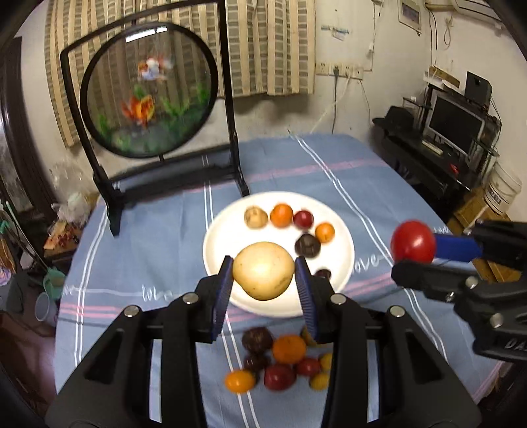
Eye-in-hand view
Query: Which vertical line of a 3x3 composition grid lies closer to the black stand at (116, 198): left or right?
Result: left
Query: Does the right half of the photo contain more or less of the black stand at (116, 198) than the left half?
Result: less
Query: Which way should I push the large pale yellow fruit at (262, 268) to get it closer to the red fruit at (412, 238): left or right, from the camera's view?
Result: right
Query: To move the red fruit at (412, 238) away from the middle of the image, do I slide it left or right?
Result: right
